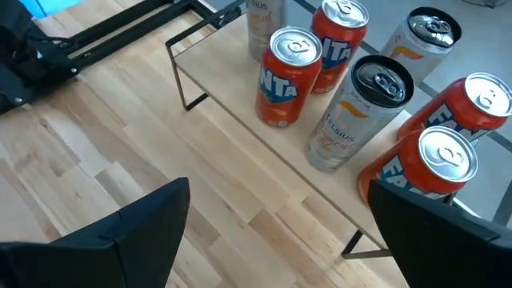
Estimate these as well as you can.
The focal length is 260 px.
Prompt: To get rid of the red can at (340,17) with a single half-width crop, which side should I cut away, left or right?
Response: Right.

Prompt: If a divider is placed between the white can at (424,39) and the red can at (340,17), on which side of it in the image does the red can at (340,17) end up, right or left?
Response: Left.

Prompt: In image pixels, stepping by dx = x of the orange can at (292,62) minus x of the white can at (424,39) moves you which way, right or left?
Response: Left.

